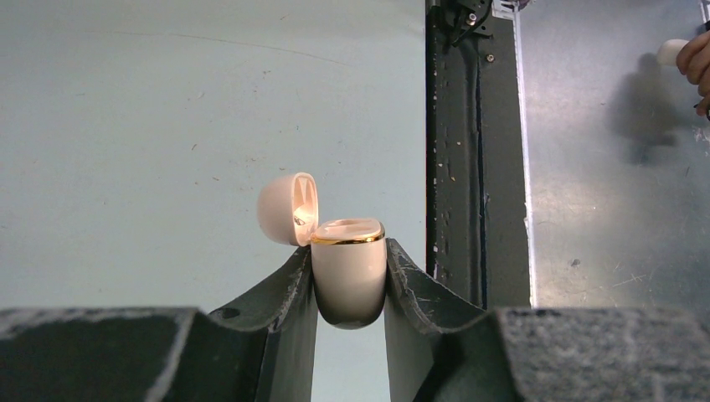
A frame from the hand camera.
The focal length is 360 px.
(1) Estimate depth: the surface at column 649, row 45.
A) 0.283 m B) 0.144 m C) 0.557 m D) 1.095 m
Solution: C) 0.557 m
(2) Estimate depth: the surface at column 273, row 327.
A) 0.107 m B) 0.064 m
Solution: B) 0.064 m
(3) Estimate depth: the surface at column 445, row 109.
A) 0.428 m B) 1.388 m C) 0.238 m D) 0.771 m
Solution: A) 0.428 m
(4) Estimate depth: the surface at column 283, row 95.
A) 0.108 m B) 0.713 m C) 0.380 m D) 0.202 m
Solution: C) 0.380 m
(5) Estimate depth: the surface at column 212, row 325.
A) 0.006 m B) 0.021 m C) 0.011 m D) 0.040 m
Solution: D) 0.040 m
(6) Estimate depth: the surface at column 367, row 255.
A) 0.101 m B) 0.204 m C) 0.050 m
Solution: A) 0.101 m
